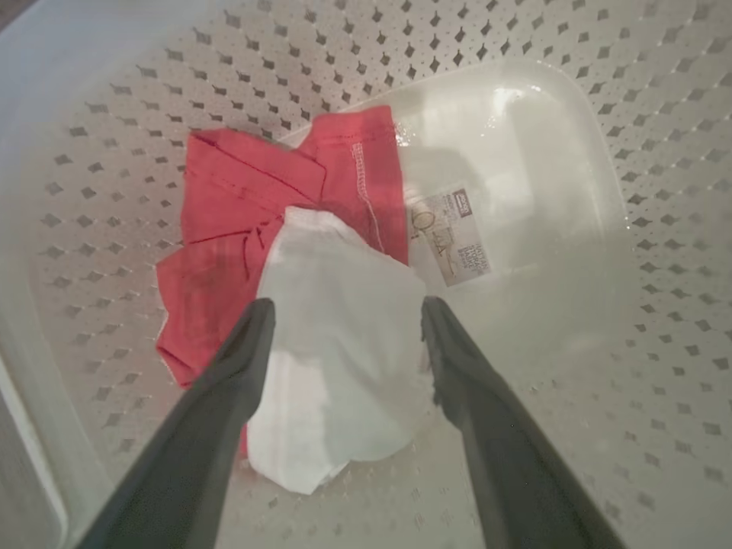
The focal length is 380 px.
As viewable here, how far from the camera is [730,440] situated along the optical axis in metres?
0.14

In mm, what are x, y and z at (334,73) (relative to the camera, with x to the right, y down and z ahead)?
(-14, -86, 157)

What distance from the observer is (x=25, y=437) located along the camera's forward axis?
14.3 cm

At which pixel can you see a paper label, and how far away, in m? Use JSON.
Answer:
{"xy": [450, 236], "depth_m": 0.239}

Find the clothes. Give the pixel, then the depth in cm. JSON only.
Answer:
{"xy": [232, 229], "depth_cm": 21.2}

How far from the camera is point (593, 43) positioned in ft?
0.45

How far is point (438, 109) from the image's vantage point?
0.21m

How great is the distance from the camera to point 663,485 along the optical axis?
5.85 inches

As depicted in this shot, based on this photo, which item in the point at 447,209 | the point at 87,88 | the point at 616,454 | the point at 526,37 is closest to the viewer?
the point at 87,88

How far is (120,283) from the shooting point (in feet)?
0.61

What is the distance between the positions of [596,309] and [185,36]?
0.24 m

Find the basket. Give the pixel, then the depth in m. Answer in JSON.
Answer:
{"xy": [636, 153], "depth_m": 0.161}

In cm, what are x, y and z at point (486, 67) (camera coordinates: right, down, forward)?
(5.6, -9.7, 17.3)

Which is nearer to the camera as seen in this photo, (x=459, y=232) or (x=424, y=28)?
(x=424, y=28)

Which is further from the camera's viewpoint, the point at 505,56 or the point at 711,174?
the point at 505,56

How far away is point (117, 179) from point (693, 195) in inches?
9.34

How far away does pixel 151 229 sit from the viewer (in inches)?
7.63

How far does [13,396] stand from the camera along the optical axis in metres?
0.14

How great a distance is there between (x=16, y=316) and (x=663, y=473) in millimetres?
271

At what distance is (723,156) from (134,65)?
0.20 metres
